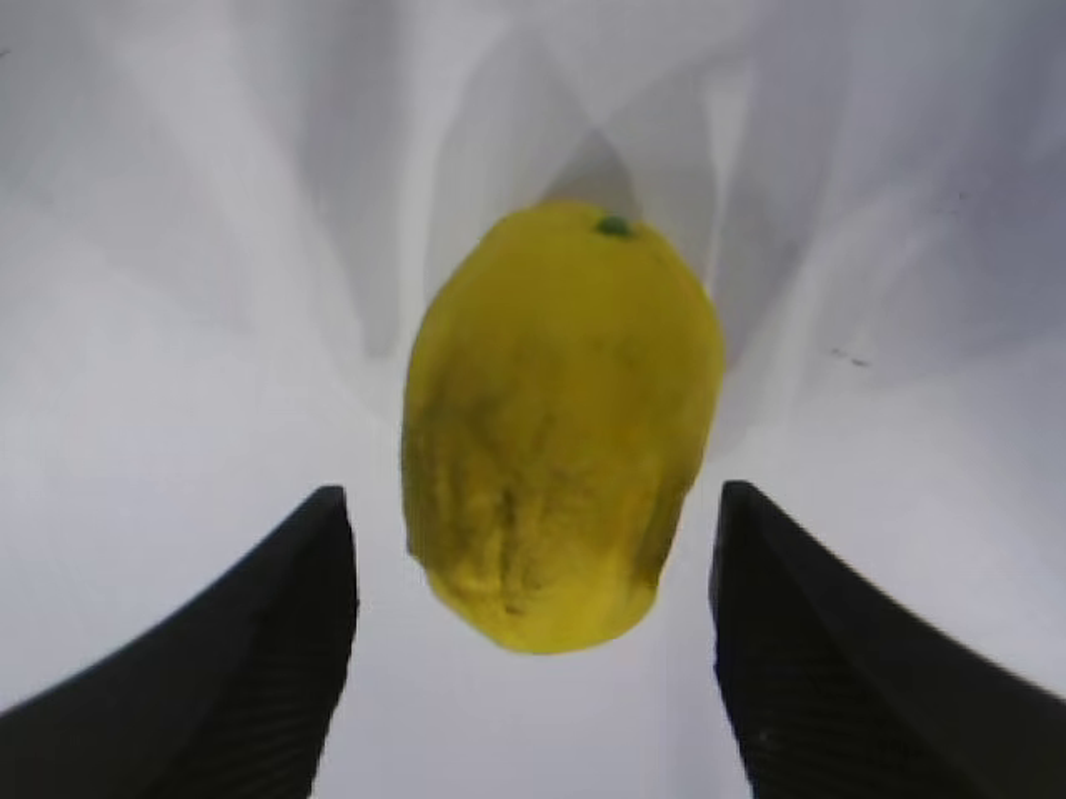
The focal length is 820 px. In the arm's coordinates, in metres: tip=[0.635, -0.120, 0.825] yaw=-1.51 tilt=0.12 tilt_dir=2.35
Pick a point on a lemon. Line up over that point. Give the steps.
Lemon: at (557, 425)
Going straight down, the gripper lands at: (529, 540)
Offset right in the image ≈ 0.004 m
Offset up in the image ≈ 0.028 m
Image right, in the arm's axes = (cos(yaw), sin(yaw)) = (cos(-1.51), sin(-1.51)) = (0.061, -0.998)
Image up, in the arm's axes = (-sin(yaw), cos(yaw)) = (0.998, 0.061)
Move = offset right * image right + offset up * image up = 0.004 * (0.061, -0.998) + 0.028 * (0.998, 0.061) = (0.028, -0.002) m
Target = tip + move = (0.635, -0.120) + (0.028, -0.002) = (0.663, -0.122) m
Distance to move = sqrt(0.028^2 + (-0.002)^2) = 0.028 m
Lined up before the move (within 0.02 m)? 0.028 >= 0.02, so no
